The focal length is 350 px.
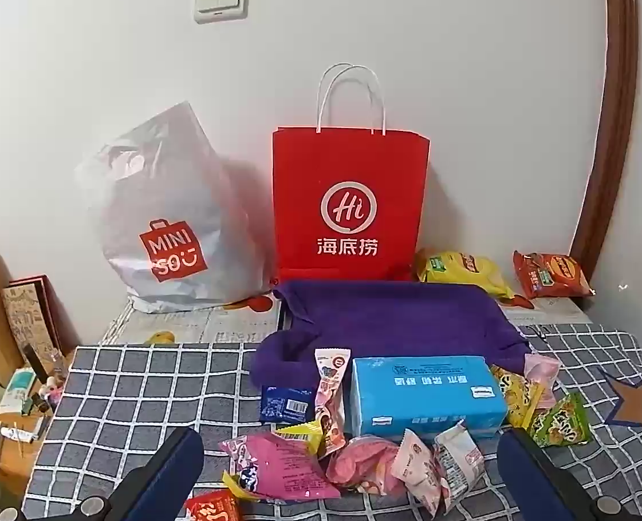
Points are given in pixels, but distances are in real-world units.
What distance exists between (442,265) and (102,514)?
62.2cm

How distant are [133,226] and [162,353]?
19.5 centimetres

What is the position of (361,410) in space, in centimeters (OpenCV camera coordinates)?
(3.6, 13.7, 30.0)

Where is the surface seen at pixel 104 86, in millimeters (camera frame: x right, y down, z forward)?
(-396, -342, 501)

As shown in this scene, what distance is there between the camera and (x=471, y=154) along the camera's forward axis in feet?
2.015

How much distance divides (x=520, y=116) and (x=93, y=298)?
3.231 ft

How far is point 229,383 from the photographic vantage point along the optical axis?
393mm

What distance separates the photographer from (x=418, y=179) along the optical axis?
1.680ft

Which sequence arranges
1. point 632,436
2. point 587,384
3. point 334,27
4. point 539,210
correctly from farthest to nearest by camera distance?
1. point 539,210
2. point 334,27
3. point 587,384
4. point 632,436

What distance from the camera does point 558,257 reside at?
2.174ft

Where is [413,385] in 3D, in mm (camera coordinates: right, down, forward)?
(91, 122, 321)

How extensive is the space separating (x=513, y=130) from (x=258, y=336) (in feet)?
1.986

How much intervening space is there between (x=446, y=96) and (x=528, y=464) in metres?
0.633

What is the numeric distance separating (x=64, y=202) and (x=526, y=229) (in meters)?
0.981

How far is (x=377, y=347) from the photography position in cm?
46.0

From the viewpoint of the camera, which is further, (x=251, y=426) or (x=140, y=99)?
(x=140, y=99)

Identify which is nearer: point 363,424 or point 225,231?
point 363,424

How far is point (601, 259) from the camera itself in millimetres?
639

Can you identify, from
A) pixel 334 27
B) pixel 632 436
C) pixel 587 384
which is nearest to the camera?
pixel 632 436

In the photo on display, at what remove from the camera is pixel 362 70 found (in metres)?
0.541

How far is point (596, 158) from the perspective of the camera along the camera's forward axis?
1.968 ft

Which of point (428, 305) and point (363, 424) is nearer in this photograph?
point (363, 424)

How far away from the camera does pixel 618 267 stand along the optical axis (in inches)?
22.81
